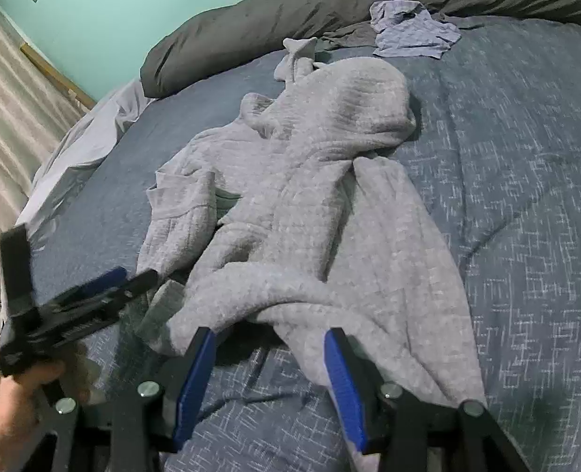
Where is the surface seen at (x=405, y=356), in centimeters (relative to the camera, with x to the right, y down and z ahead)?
(6.5, 6.5, 14.1)

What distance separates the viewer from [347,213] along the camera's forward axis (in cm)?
25.1

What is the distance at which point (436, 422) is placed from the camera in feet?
0.203

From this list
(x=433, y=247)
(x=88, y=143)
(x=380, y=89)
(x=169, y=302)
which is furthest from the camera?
(x=88, y=143)

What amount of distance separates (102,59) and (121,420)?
71.68 inches

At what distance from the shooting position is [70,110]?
125.2cm

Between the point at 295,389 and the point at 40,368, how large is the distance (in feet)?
0.639

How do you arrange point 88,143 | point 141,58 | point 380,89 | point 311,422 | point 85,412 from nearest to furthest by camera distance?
point 85,412 → point 311,422 → point 380,89 → point 88,143 → point 141,58

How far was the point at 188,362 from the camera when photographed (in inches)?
3.40

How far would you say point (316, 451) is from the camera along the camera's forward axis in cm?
14.9

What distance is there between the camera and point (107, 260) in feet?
1.394

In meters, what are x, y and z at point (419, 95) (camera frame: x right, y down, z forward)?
(0.168, -0.184, 0.316)

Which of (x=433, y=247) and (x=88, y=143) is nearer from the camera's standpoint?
(x=433, y=247)

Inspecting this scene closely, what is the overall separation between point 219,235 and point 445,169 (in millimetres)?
222

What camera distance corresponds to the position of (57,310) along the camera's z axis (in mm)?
164

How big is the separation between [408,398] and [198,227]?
0.245 metres

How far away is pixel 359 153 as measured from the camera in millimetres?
280

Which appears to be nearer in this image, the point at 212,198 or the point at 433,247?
the point at 433,247

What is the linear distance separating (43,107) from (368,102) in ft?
6.037

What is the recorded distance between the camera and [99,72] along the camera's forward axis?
1234 mm

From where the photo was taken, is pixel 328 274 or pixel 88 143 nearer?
pixel 328 274

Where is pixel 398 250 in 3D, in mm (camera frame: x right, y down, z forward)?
(80, 9, 205)

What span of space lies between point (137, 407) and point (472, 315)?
0.625ft
